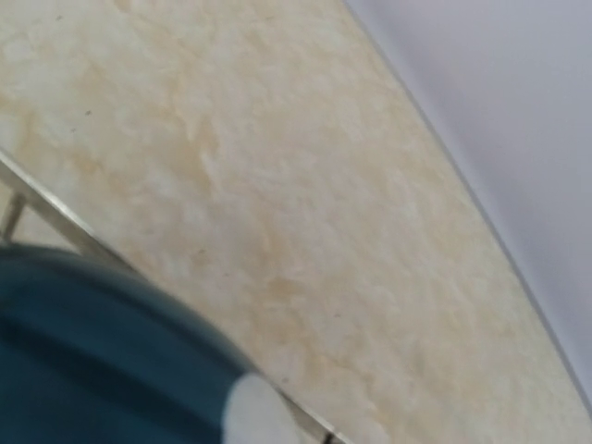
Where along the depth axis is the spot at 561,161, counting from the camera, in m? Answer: 0.372 m
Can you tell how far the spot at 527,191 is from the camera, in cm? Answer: 40.7 cm
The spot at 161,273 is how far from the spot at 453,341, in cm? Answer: 22.6 cm
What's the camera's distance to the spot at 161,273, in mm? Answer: 229 mm
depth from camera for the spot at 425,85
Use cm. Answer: 41.7 cm
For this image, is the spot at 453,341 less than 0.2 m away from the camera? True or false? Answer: false
